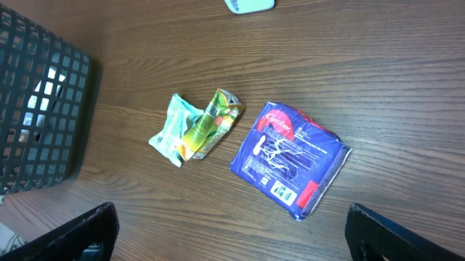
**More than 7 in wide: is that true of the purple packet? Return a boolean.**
False

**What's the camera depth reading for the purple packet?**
12.5 in.

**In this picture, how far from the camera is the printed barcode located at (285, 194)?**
12.3 in.

